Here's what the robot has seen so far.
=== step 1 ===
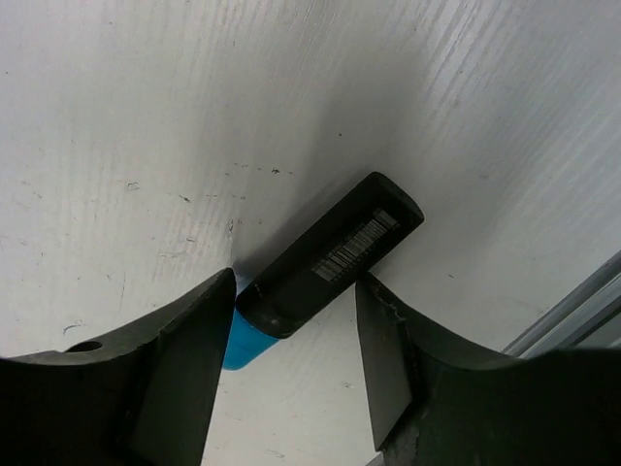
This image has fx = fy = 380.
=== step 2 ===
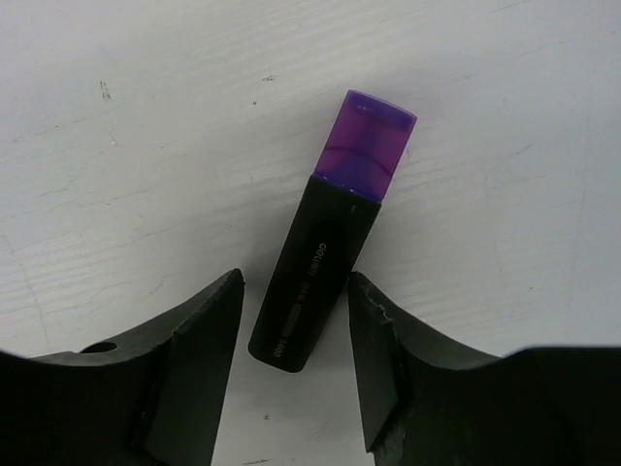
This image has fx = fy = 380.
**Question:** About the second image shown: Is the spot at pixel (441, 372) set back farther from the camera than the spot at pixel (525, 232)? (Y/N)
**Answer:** N

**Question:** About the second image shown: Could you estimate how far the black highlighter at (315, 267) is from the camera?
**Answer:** 0.138 metres

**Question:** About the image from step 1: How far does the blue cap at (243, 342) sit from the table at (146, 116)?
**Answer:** 0.090 metres

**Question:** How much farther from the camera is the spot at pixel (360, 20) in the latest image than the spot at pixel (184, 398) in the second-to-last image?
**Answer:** 0.041 metres

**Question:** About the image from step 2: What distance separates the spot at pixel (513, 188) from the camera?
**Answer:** 0.141 metres

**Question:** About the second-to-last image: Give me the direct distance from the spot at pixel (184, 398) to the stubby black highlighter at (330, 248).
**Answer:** 0.062 metres

